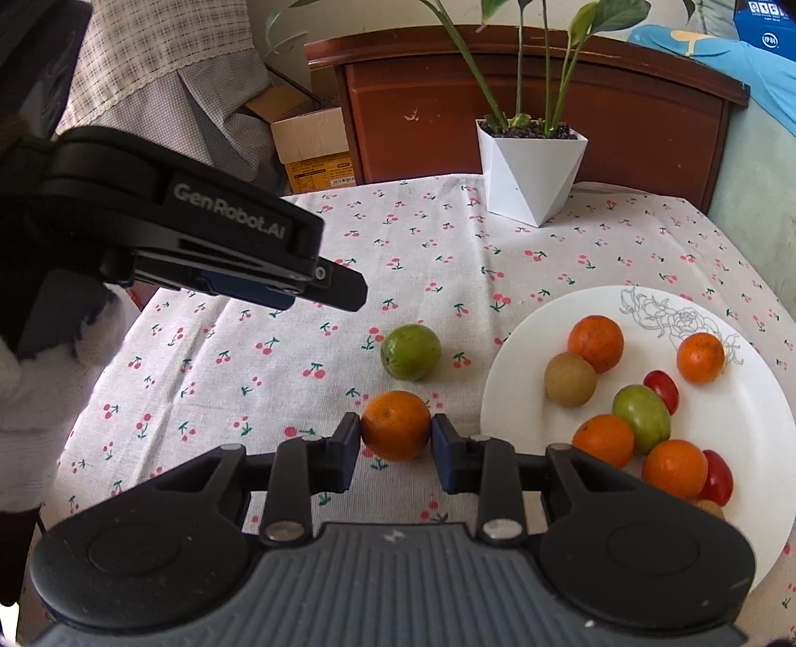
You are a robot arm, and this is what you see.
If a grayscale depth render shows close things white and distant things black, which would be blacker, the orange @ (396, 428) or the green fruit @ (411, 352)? the green fruit
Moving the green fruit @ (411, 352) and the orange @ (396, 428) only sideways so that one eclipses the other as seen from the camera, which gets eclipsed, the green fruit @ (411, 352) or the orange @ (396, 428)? the green fruit
